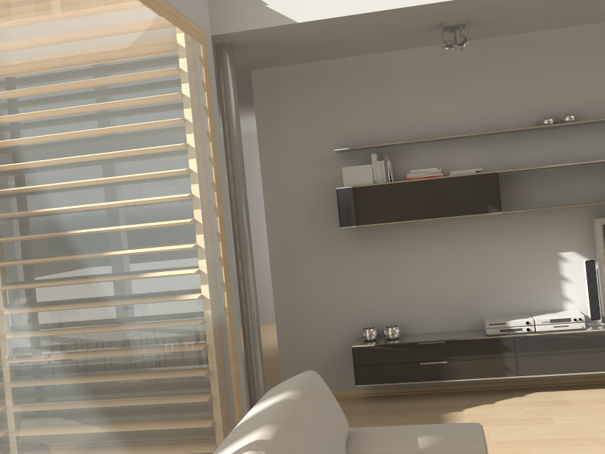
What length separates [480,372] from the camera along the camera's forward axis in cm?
475

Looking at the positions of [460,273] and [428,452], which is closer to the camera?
[428,452]

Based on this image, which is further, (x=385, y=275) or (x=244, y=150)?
(x=244, y=150)

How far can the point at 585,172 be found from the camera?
15.9 ft

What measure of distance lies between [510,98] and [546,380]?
2.18 metres

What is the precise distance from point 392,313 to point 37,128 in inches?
136

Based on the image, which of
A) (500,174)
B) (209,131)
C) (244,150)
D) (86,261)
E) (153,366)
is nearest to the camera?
(86,261)

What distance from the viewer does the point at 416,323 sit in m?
5.13

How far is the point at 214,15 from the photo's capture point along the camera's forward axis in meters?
4.23

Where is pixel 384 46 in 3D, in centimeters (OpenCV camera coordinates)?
(63, -138, 492)

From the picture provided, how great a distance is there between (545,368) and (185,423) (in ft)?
8.84

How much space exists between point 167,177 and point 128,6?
84 cm

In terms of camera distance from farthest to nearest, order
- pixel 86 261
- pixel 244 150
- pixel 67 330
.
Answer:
pixel 244 150, pixel 86 261, pixel 67 330

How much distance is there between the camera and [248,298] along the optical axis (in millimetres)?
4451

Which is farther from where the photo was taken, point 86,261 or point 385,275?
point 385,275

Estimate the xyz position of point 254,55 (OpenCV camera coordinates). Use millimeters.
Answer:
(-355, -1280, 4844)

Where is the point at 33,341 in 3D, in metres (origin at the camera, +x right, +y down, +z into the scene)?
(-0.87, 0.37, 2.17)

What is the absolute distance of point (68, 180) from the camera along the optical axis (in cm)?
245

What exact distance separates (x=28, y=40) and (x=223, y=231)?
6.64ft

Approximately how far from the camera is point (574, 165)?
4794 mm

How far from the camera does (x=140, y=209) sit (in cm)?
301

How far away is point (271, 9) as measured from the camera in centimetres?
415

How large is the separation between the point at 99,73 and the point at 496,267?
3.38m
